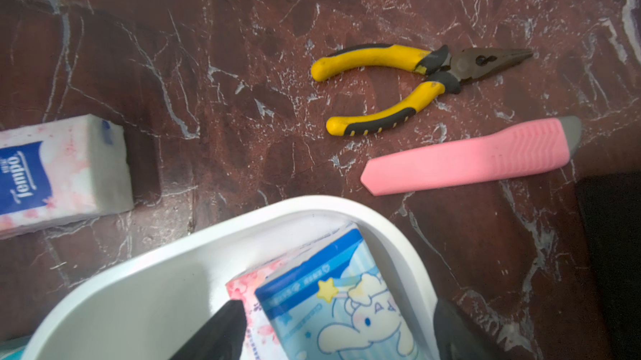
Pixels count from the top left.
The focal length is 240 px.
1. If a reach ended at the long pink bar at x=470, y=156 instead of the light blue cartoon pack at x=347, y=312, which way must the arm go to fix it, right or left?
left
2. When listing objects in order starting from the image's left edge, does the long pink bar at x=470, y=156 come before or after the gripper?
after
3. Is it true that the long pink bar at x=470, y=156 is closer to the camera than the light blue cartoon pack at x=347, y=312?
no
